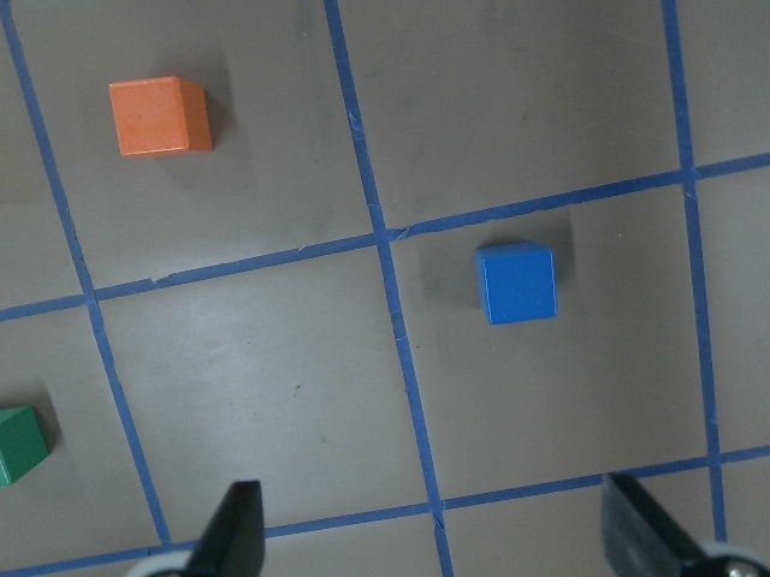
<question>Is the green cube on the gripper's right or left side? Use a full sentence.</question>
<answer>For alignment with the green cube, the direction of travel is left.</answer>
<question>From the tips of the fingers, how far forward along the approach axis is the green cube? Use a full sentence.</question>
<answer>The axial distance from the jaws to the green cube is 29.0 cm.</answer>
